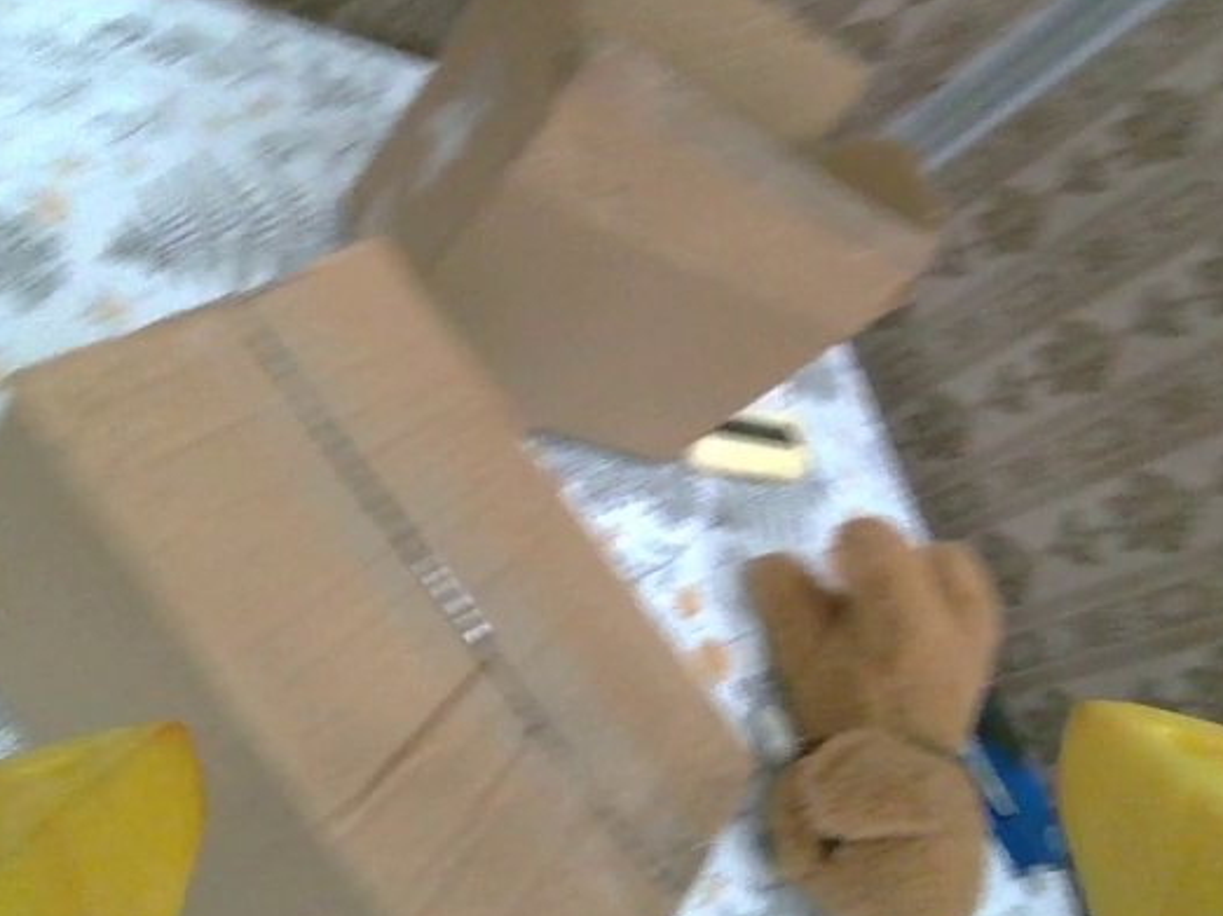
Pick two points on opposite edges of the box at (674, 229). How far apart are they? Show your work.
Real size: about 25.3 cm
Endpoints: (444, 57), (830, 346)
Size in pixels = sqrt((830 - 444)^2 + (346 - 57)^2) = 482 px
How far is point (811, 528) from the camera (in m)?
0.69
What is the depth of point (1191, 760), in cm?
7.5
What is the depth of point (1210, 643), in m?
0.68
